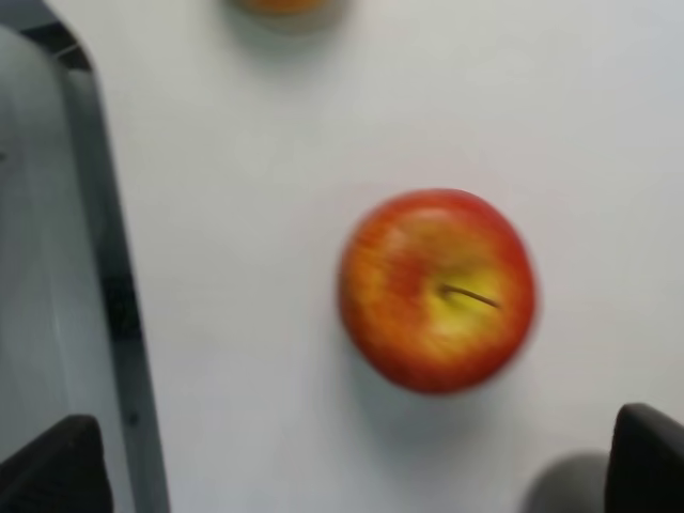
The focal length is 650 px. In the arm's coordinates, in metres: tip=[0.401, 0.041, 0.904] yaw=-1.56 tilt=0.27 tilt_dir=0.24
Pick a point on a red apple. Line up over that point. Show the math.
Red apple: at (438, 290)
Going straight down, the gripper lands at: (360, 299)
Offset right in the picture ≈ 0.027 m
Offset up in the picture ≈ 0.005 m
Picture right, in the arm's axes = (cos(yaw), sin(yaw)) = (cos(-1.56), sin(-1.56)) = (0.011, -1.000)
Picture up, in the arm's axes = (-sin(yaw), cos(yaw)) = (1.000, 0.011)
Move = offset right * picture right + offset up * picture up = 0.027 * (0.011, -1.000) + 0.005 * (1.000, 0.011) = (0.005, -0.027) m
Target = tip + move = (0.401, 0.041) + (0.005, -0.027) = (0.406, 0.014) m
Distance to move = sqrt(0.005^2 + (-0.027)^2) = 0.027 m
Lined up before the move (within 0.02 m)? 0.027 >= 0.02, so no
